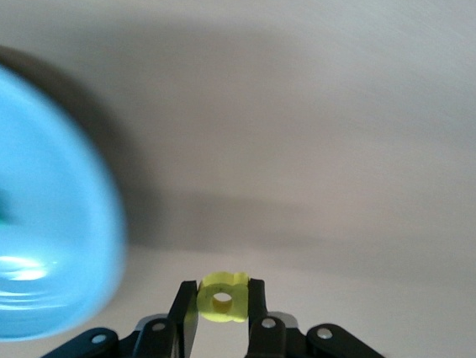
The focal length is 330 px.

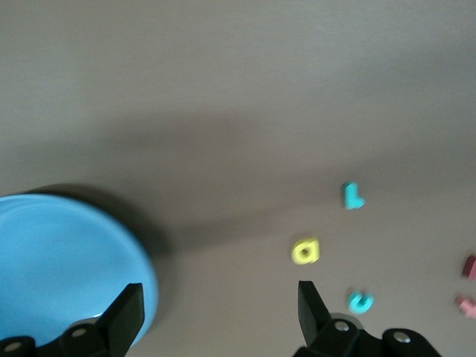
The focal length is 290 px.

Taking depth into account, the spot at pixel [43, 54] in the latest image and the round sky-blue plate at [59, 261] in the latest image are 19 cm apart.
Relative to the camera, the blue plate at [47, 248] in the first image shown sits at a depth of 22 cm.
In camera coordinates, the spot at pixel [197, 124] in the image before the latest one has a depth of 18 cm.
